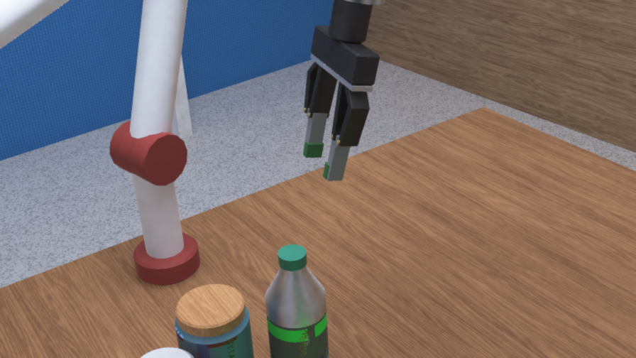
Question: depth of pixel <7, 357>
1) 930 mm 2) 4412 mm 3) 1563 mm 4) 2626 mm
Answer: 1) 930 mm

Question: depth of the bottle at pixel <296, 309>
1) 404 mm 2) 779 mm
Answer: 2) 779 mm

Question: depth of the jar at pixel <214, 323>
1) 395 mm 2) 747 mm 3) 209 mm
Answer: 2) 747 mm

